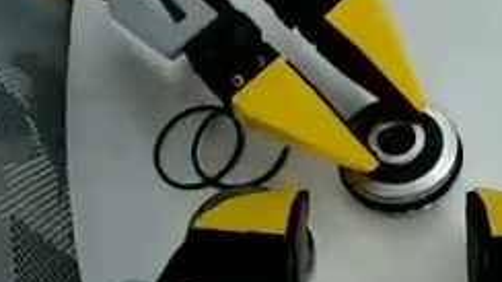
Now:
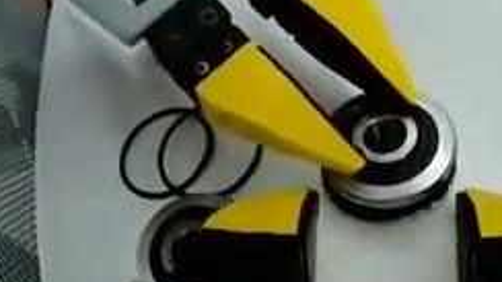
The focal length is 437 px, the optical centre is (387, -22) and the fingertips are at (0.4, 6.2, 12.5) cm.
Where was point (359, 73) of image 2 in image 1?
[374, 83]
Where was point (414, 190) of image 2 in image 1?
[421, 188]
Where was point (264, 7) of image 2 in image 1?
[289, 19]
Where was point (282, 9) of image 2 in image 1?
[306, 24]
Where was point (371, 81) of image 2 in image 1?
[385, 90]
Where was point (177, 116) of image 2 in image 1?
[208, 113]
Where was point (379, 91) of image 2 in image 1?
[392, 99]
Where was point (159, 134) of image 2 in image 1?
[191, 130]
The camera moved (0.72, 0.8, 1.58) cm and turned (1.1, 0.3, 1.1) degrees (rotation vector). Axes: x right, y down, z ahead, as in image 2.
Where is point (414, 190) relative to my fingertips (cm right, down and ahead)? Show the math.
Match in image 1: (421, 188)
Lens distortion: too large to triangulate
Estimated depth ~ 11.1 cm
Right of the camera ~ 0.7 cm
Down from the camera ~ 5.9 cm
From the fingertips = (right, down, depth) - fingertips = (0.7, 5.9, 11.1) - (0.4, 6.2, 12.5) = (0.3, -0.3, -1.4) cm
Is that point where the fingertips would close? yes
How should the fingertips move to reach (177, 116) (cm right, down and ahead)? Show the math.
Match in image 1: (208, 113)
Lens distortion: too large to triangulate
Estimated depth ~ 16.1 cm
Right of the camera ~ -8.8 cm
Down from the camera ~ 5.8 cm
From the fingertips = (right, down, depth) - fingertips = (-8.8, 5.8, 16.1) - (0.4, 6.2, 12.5) = (-9.2, -0.4, 3.6) cm
Is that point where the fingertips would close? no
